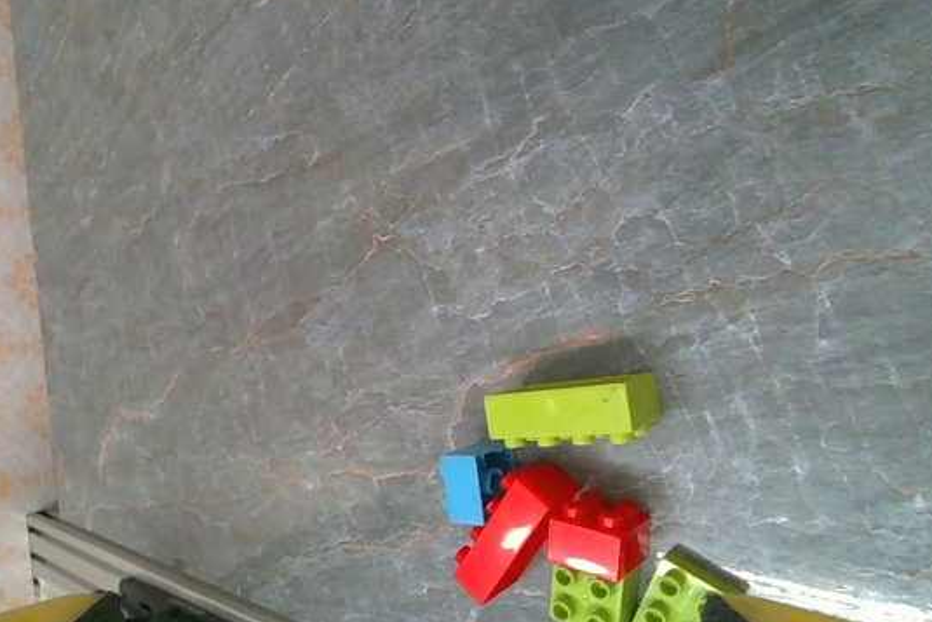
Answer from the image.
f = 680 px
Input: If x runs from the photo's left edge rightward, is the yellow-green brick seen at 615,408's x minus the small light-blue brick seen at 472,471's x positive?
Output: yes
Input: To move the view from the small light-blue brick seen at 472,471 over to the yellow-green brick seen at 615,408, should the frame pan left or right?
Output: right
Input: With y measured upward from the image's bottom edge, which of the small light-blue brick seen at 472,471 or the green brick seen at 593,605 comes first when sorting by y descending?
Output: the small light-blue brick
